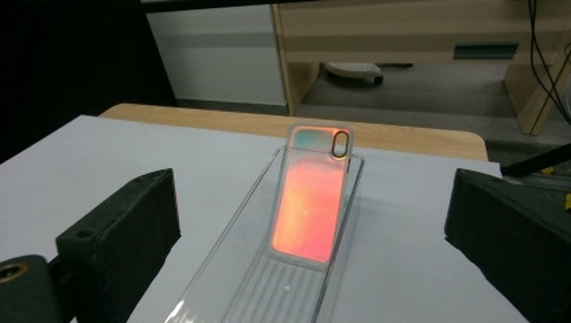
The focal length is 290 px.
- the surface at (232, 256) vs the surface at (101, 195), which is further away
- the surface at (101, 195)
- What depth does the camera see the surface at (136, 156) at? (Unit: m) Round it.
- approximately 0.50m
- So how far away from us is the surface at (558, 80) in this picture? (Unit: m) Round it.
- approximately 1.15m
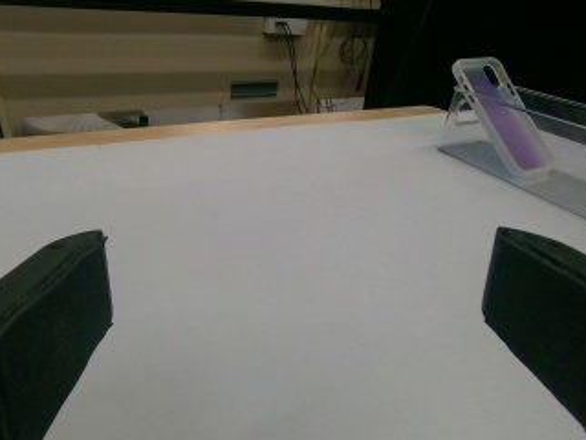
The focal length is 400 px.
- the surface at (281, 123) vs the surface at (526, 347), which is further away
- the surface at (281, 123)
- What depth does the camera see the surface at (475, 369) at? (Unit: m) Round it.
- approximately 0.21m
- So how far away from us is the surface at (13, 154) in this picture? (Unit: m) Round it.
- approximately 0.34m
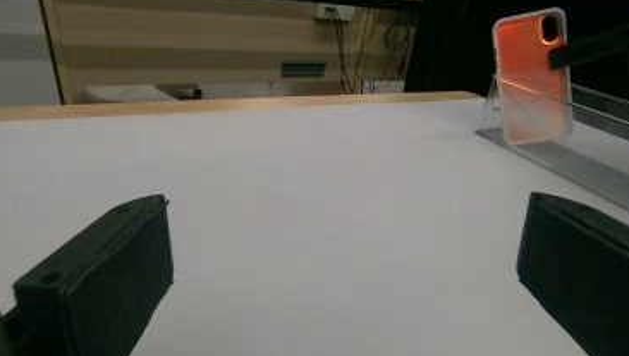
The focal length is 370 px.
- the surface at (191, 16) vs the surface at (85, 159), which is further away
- the surface at (191, 16)
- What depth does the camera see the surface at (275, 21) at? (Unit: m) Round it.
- approximately 1.45m
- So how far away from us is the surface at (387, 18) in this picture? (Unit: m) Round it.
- approximately 1.67m
